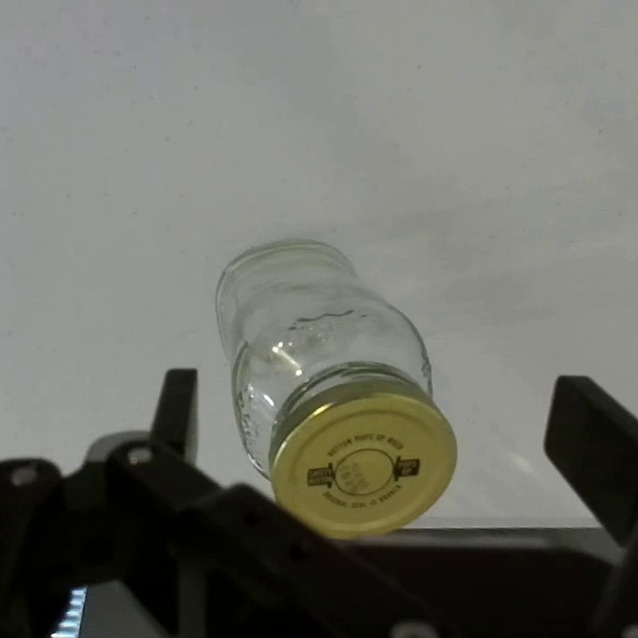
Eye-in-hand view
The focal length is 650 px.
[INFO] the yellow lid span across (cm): 6.4
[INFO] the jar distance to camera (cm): 21.7
